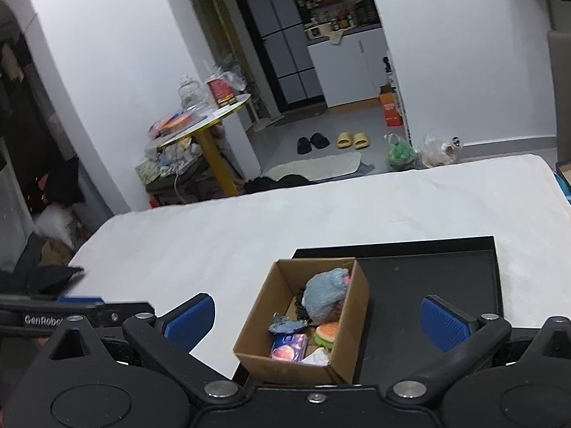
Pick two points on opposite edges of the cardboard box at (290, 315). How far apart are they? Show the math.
Physical size ≈ 16.0 cm
Edges: (252, 308), (362, 330)
Size in the image = √((362 − 252)² + (330 − 308)²) = 112 px
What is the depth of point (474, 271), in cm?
46.2
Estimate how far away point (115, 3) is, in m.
1.223
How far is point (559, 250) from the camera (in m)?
0.416
